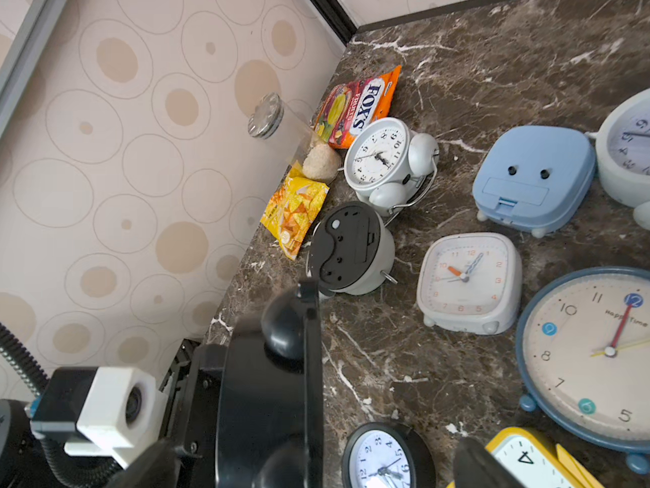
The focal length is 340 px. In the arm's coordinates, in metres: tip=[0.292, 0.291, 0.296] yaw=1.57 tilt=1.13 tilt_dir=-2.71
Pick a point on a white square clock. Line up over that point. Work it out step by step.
White square clock: at (470, 279)
Where the gripper would land: (534, 464)
Offset right in the image ~ -0.013 m
Offset up in the image ~ 0.151 m
Image right, in the arm's axes = (cos(yaw), sin(yaw)) = (cos(1.57), sin(1.57)) = (0.001, 1.000)
Image up, in the arm's axes = (-sin(yaw), cos(yaw)) = (-1.000, 0.001)
Move = offset right * image right + offset up * image up = -0.013 * (0.001, 1.000) + 0.151 * (-1.000, 0.001) = (-0.151, -0.013) m
New position = tip + move = (0.292, 0.291) + (-0.151, -0.013) = (0.141, 0.278) m
Length of the move = sqrt((-0.151)**2 + (-0.013)**2) = 0.152 m
Lined up before moving (within 0.02 m)? 0.152 >= 0.02, so no
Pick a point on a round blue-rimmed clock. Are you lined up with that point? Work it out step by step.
Round blue-rimmed clock: at (628, 352)
Where the gripper would land: (534, 464)
Offset right in the image ~ 0.080 m
Offset up in the image ~ 0.067 m
Image right, in the arm's axes = (cos(yaw), sin(yaw)) = (cos(1.57), sin(1.57)) = (0.001, 1.000)
Image up, in the arm's axes = (-sin(yaw), cos(yaw)) = (-1.000, 0.001)
Move = offset right * image right + offset up * image up = 0.080 * (0.001, 1.000) + 0.067 * (-1.000, 0.001) = (-0.067, 0.080) m
New position = tip + move = (0.292, 0.291) + (-0.067, 0.080) = (0.225, 0.371) m
Length of the move = sqrt((-0.067)**2 + 0.080**2) = 0.104 m
Lined up (within 0.02 m)? 0.104 >= 0.02, so no
